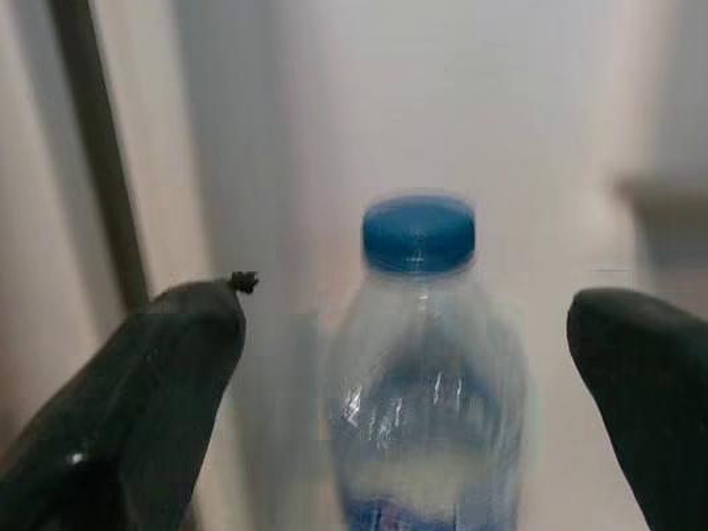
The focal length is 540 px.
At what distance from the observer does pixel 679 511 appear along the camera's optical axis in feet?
0.226

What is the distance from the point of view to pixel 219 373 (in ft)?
0.285

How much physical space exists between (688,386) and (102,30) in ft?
0.516

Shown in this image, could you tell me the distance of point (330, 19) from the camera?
0.165m

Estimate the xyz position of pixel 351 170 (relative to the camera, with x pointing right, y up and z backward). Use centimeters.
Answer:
(-0.1, 3.2, -18.0)

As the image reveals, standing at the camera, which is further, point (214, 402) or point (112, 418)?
point (214, 402)

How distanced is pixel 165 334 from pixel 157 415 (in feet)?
0.036

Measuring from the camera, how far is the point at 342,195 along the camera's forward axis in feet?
0.598

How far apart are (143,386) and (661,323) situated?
0.069m

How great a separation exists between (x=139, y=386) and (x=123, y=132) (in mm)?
118

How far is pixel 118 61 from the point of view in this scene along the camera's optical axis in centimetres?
15.0

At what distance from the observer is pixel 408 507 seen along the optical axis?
0.540ft

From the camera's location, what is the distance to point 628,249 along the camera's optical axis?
16.2 cm

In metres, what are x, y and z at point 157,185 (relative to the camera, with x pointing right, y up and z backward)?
(-0.061, 0.025, -0.168)

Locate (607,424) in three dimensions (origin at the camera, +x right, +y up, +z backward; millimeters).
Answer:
(42, -27, -89)

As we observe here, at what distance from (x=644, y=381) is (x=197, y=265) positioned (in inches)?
5.53

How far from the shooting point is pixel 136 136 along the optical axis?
6.31 inches

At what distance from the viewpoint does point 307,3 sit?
0.534 feet

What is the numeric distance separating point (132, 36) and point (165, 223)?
5.6 cm
